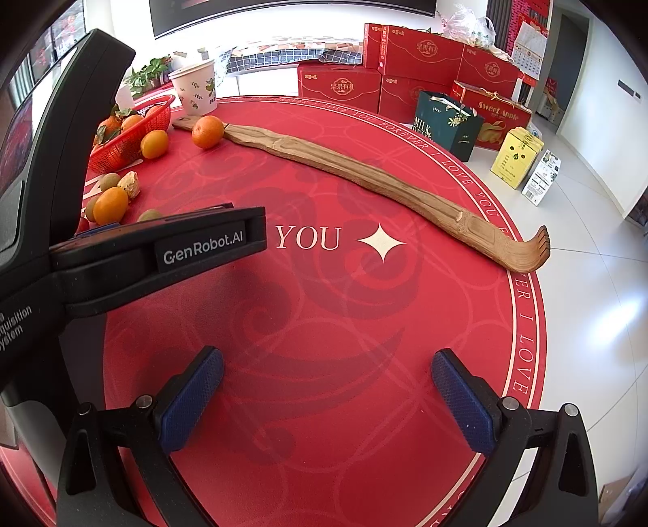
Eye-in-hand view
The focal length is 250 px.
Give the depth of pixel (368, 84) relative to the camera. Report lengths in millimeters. approximately 939mm
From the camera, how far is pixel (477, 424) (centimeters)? approximately 6.2cm
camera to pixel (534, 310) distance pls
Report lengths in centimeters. approximately 12.2cm
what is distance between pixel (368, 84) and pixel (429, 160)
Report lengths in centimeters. approximately 111.5cm
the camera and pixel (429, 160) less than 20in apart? yep
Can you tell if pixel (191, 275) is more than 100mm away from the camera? nope
